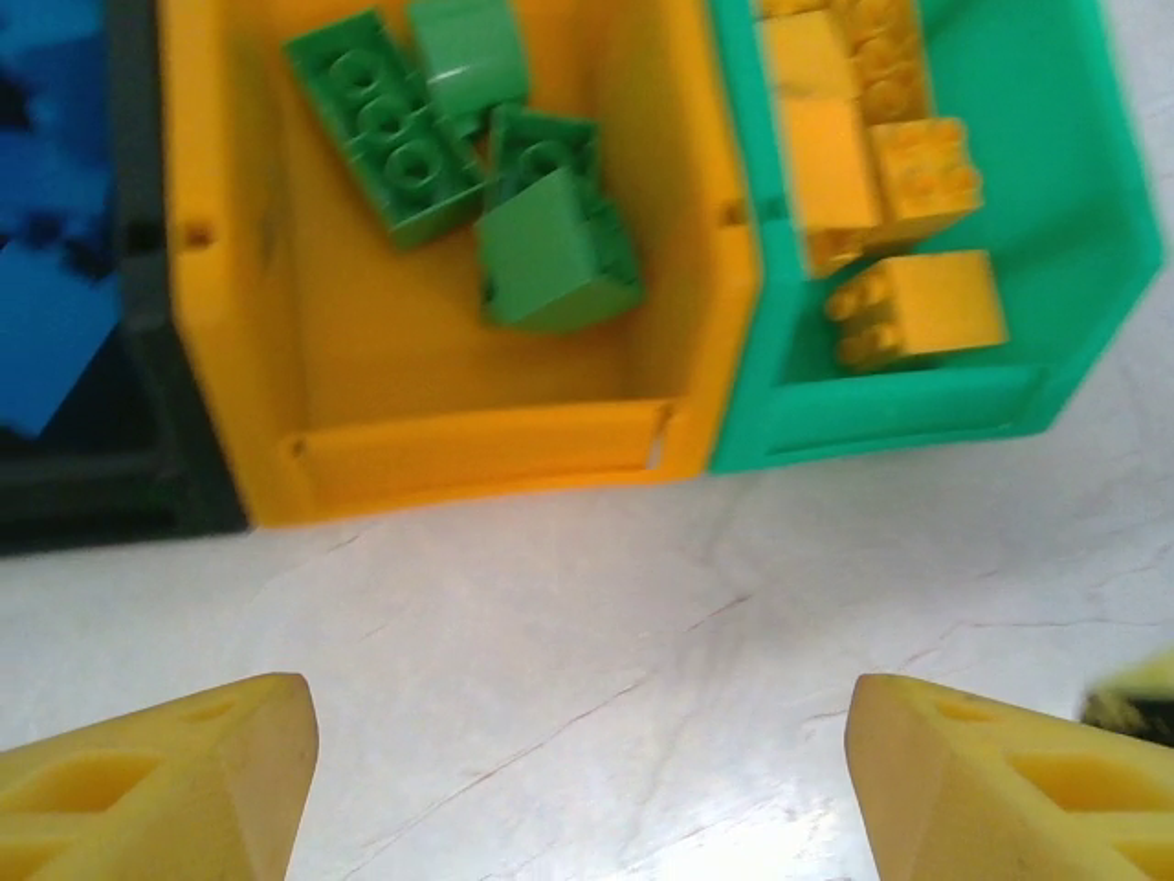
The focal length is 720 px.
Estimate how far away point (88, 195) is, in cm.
18.0
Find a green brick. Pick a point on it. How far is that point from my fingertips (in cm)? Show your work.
Where the fingertips would meet: pixel (582, 715), depth ≈ 9.3 cm
Green brick: pixel (556, 246), depth ≈ 19.0 cm
Ahead = object depth - fingertip depth = 19.0 - 9.3 = 9.7 cm
Right of the fingertips ≈ -0.6 cm
Down from the fingertips ≈ -8.7 cm
Straight-line distance = √(ahead² + right² + down²) = √(9.7² + (-0.6)² + (-8.7)²) = 13.0 cm
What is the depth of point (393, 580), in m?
0.21
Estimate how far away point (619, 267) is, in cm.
20.3
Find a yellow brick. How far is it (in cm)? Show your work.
Location: (927, 303)
Edge pixels: (903, 257), (923, 354)
Apparent size = √((923 - 903)² + (354 - 257)²) = 99 px
Actual size ≈ 3.1 cm
Depth = focal length · actual size / apparent size = 720 · 3.1 / 99 = 22.5 cm
